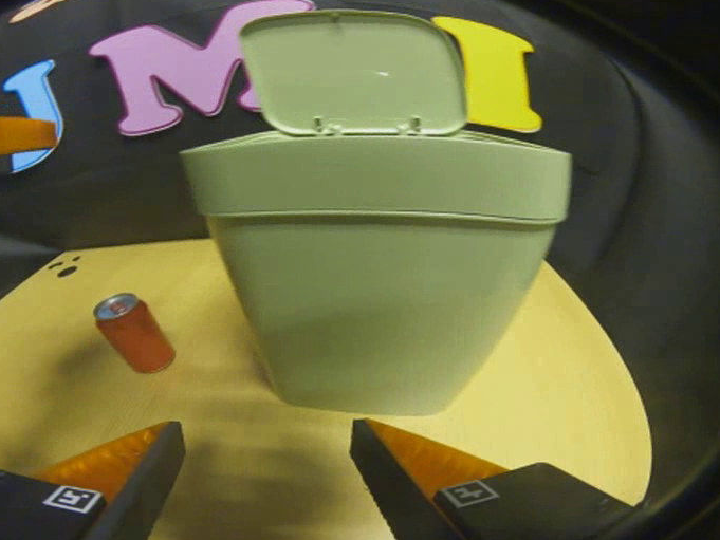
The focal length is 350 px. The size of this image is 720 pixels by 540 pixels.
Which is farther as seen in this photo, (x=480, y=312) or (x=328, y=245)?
(x=480, y=312)

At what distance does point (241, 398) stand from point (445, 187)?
1.041 ft

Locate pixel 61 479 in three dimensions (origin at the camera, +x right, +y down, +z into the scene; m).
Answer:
(-0.088, 0.075, 0.052)

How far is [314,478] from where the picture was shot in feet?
0.802

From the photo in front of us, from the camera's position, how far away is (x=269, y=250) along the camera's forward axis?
179 millimetres

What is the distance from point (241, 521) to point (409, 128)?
0.441 meters

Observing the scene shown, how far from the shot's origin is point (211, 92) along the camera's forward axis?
41.5cm

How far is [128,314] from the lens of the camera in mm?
289

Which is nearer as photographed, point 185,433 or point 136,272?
point 185,433

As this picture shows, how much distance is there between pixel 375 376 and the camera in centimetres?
26.3

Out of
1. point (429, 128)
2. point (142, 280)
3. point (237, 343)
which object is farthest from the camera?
point (142, 280)

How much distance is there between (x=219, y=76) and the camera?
39.6cm

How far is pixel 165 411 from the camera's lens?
0.292 metres

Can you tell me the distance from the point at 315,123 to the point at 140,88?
0.345 metres

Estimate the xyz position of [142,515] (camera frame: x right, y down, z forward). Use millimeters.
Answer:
(-61, 88, 60)

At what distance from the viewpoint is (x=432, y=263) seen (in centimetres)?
17.8

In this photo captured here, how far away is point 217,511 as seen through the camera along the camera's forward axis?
19.7 centimetres

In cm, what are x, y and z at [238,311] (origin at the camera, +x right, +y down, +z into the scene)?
(-18.1, 7.0, 47.2)

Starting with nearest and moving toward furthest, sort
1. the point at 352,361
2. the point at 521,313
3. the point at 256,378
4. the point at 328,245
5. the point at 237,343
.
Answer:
the point at 328,245 < the point at 352,361 < the point at 256,378 < the point at 237,343 < the point at 521,313

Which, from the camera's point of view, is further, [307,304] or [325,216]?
[307,304]

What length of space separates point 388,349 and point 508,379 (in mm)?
224

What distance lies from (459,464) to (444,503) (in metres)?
0.031

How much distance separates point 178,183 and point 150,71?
0.869 feet
